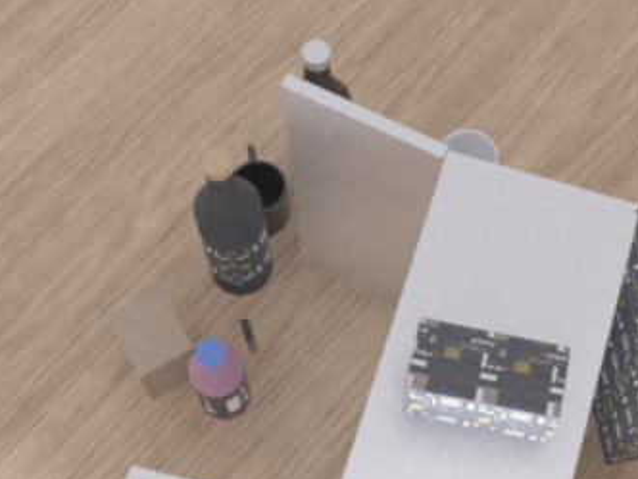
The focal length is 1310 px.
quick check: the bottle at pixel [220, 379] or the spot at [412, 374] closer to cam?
The spot at [412, 374]
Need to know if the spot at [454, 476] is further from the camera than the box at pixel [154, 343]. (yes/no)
No
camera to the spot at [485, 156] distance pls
5.4 ft
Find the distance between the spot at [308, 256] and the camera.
5.3 ft
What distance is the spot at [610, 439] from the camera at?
4.9 ft
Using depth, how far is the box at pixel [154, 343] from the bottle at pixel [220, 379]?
0.4 ft
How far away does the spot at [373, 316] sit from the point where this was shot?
5.3 ft
